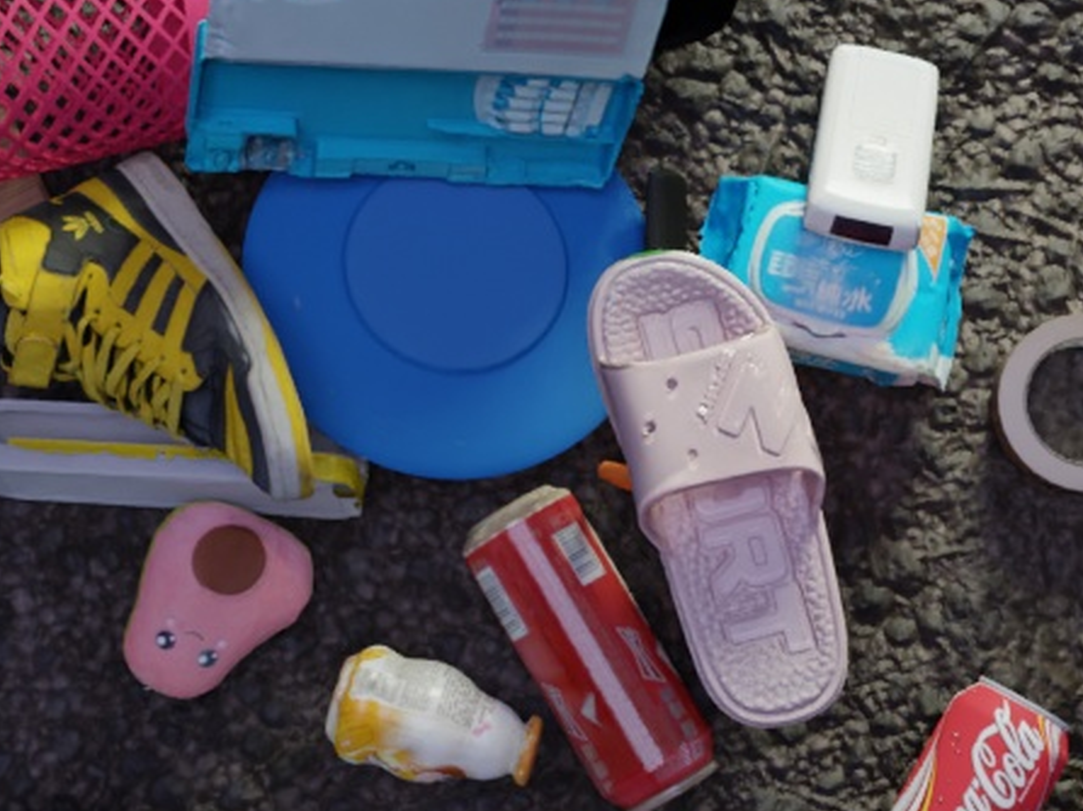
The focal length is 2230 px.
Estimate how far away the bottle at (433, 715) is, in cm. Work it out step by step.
Opposite edges: (333, 693), (537, 757)
True size across the line of sight ≈ 11.2 cm
Size in the image = √((537 − 333)² + (757 − 693)²) = 214 px
Distance from the camera = focal length × true size / size in the image = 2230 × 11.2 / 214 = 116.7 cm
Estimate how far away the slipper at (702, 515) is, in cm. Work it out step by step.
Opposite edges: (657, 249), (800, 722)
True size across the line of sight ≈ 23.8 cm
Size in the image = √((800 − 657)² + (722 − 249)²) = 494 px
Distance from the camera = focal length × true size / size in the image = 2230 × 23.8 / 494 = 107.4 cm
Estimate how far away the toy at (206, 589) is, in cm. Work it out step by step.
Opposite edges: (194, 502), (193, 699)
True size across the line of sight ≈ 10.5 cm
Size in the image = √((194 − 193)² + (699 − 502)²) = 197 px
Distance from the camera = focal length × true size / size in the image = 2230 × 10.5 / 197 = 118.9 cm
